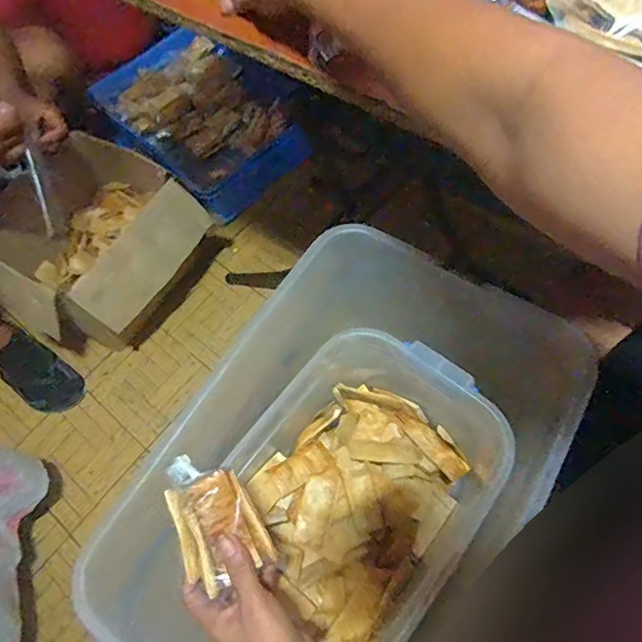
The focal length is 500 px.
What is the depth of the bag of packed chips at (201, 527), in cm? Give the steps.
Edge pixels: (168, 468), (230, 587)
Real size: about 11.8 cm
Size in pixels = sqrt((230 - 168)^2 + (587 - 468)^2) = 134 px
Depth = focal length * real size / size in pixels = 500 * 11.8 / 134 = 44.0 cm
